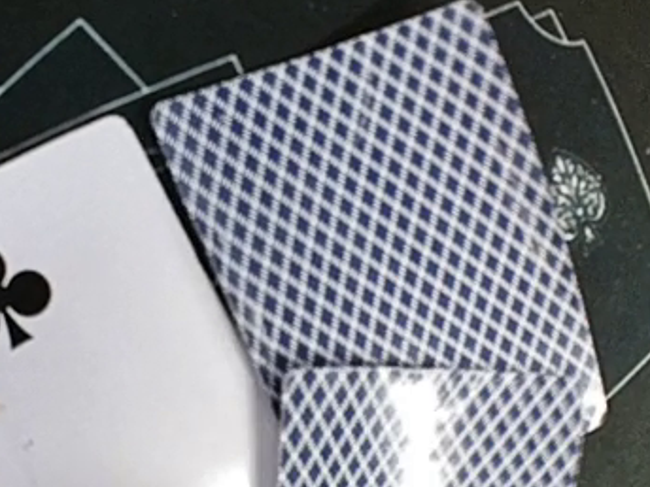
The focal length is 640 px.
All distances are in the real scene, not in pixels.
How far is it from the spot at pixel (x=142, y=399) over to the spot at pixel (x=29, y=327)? Roughly is fine. Tell me briefly.
~20 millimeters
How much distance separates the camera from the spot at pixel (x=142, y=399)? Roughly is fine. Tell me briefly.
Somewhere near 92 millimeters.
Can you tell how far the spot at pixel (x=223, y=6) is from the camera? Roughly is fine. Tell me briefly.
103 millimeters or so.
Estimate the distance between the camera and the spot at pixel (x=346, y=448). Roughly is fine. Answer in a sentence.
The spot at pixel (x=346, y=448) sits about 101 millimeters away.
Can you tell how far the spot at pixel (x=29, y=327) is from the camera? Roughly is fine. Tell me briefly.
Roughly 85 millimeters from the viewpoint.
How far is the spot at pixel (x=59, y=246) from me, looking through this camera? Roughly is fine. Answer in a sentence.
The spot at pixel (x=59, y=246) sits about 88 millimeters away.
Tell me the distance from the camera to the spot at pixel (x=159, y=180). Roughly is fine. Answer in a sentence.
I'd say 97 millimeters.
I'm checking: the spot at pixel (x=240, y=306) further than 200 millimeters from the camera? Reply YES or NO.
NO
